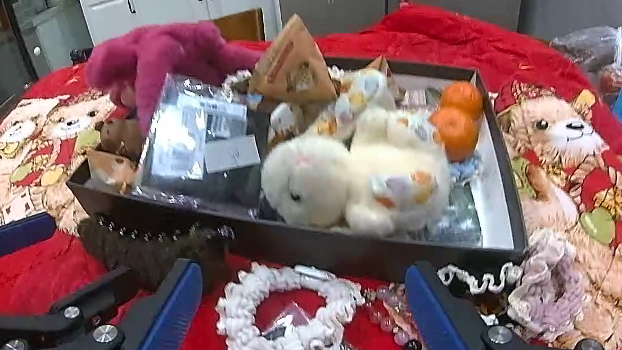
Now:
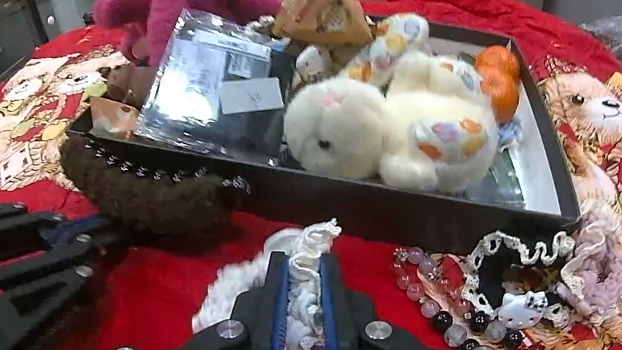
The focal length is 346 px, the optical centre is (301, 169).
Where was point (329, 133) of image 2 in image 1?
[299, 188]
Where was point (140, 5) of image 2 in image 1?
[128, 66]
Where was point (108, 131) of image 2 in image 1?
[105, 182]
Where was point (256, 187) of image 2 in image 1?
[240, 234]
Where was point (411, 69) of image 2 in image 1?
[370, 125]
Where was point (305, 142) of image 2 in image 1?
[279, 195]
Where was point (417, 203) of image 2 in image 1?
[376, 246]
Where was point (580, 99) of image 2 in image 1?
[544, 124]
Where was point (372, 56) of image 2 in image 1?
[336, 112]
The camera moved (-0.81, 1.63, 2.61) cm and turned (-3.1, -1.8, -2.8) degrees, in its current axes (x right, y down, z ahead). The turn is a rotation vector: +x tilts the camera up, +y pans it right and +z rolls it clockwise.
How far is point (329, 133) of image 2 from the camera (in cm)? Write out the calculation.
Same point in image 1: (299, 188)
Lens distortion: small
Corrected for the turn = (299, 188) rotated by (3.1, 1.8, 2.8) degrees = (309, 169)
Parallax in y = 169 - 133 = 36 px
Pixels from centre = 169 - 169 = 0 px
Depth = (focal length · move down - pixels from centre · move ahead) / parallax = (346 · 1.63 - 0 · 2.61) / 36 = (563.98 - 0) / 36 = 563.98 / 36 = 15.7 cm
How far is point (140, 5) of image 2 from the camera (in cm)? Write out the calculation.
Same point in image 1: (128, 66)
Lens distortion: too large to triangulate
Depth ≈ 19.7 cm
